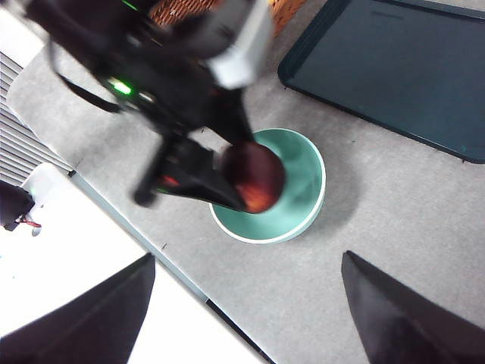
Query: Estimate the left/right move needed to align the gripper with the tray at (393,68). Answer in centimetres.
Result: Right: 16.1 centimetres.
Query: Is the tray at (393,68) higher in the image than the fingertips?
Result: Yes.
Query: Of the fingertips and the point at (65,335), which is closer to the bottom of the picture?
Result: The point at (65,335).
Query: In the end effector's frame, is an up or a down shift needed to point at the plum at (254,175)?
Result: Down.
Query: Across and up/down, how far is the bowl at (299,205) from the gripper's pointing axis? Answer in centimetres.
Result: Right: 5.2 centimetres and down: 7.7 centimetres.
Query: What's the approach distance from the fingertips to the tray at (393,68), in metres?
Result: 0.296 metres.
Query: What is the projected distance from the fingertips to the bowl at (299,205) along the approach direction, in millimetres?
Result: 212 millimetres.
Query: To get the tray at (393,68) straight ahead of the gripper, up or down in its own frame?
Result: Up.
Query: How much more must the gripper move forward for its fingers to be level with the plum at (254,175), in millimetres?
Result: 147 millimetres.
